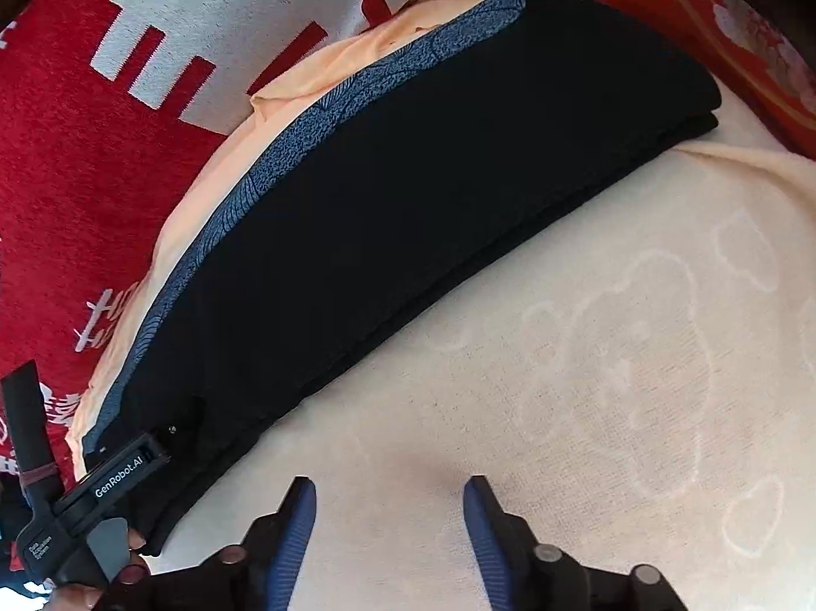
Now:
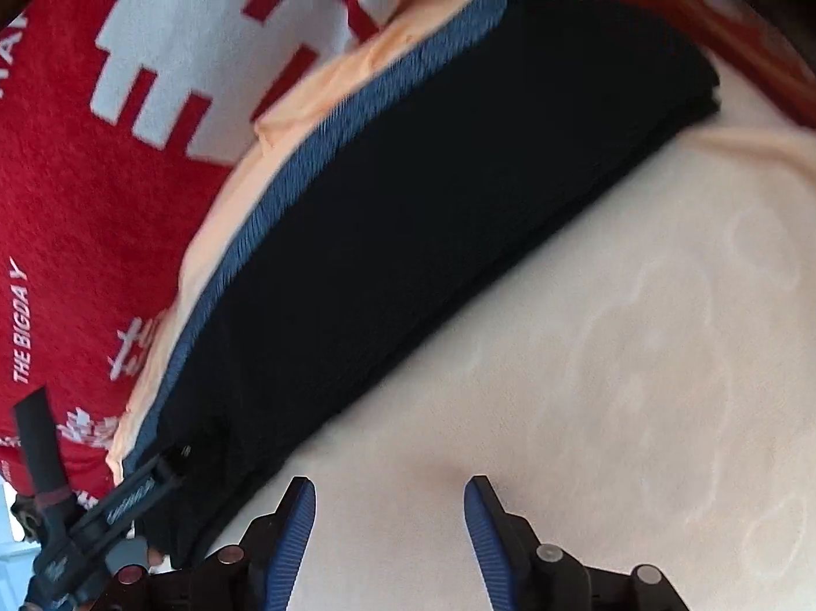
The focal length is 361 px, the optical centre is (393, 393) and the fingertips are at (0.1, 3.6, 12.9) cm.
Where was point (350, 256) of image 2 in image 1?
[342, 229]
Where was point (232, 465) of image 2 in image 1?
[204, 441]
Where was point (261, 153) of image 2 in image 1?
[254, 125]
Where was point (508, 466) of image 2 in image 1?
[494, 442]
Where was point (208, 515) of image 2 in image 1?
[174, 492]
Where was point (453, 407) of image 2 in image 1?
[439, 382]
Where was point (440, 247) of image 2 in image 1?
[435, 227]
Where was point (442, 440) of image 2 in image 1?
[426, 415]
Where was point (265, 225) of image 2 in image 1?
[254, 194]
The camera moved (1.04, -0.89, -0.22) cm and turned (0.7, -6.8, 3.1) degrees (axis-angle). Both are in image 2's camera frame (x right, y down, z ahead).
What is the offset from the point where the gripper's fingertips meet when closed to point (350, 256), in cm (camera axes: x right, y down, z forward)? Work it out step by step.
Same point in image 1: (342, 229)
Lens distortion: too large to triangulate
Depth ≈ 15.9 cm
Right of the camera ≈ -2.0 cm
Down from the camera ≈ -6.4 cm
Offset = (right, down, depth) - fingertips = (-2.0, -6.4, 15.9) - (0.1, 3.6, 12.9) = (-2.1, -10.0, 3.0) cm
Would closing now pinch that exact spot? no
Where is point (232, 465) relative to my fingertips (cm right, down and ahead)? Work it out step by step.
Same point in image 1: (204, 441)
Lens distortion: too large to triangulate
Depth ≈ 21.9 cm
Right of the camera ≈ -10.7 cm
Down from the camera ≈ 4.8 cm
Offset = (right, down, depth) - fingertips = (-10.7, 4.8, 21.9) - (0.1, 3.6, 12.9) = (-10.8, 1.2, 9.0) cm
Would closing now pinch that exact spot? no
